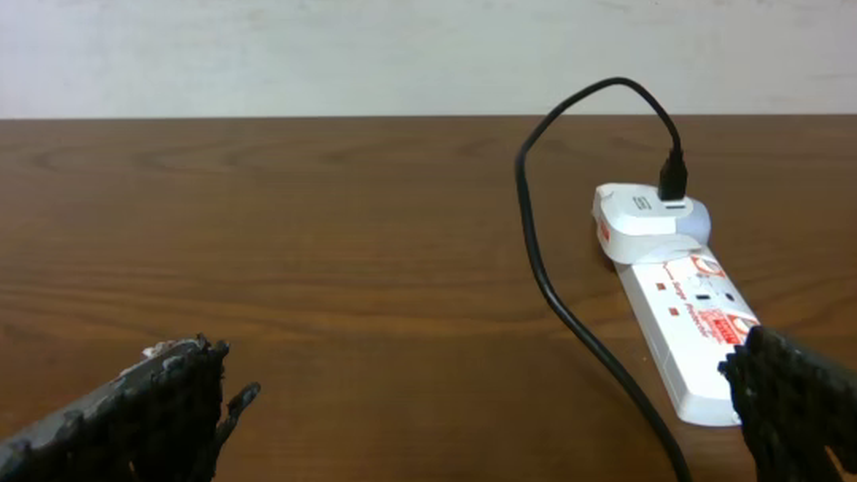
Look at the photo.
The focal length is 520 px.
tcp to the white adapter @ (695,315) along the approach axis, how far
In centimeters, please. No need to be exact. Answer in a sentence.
It's 18 cm.

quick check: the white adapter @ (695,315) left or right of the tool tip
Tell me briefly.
Should be right.

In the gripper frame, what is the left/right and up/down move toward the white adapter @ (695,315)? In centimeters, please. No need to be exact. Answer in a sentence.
Move the gripper 13 cm to the right and 12 cm down.

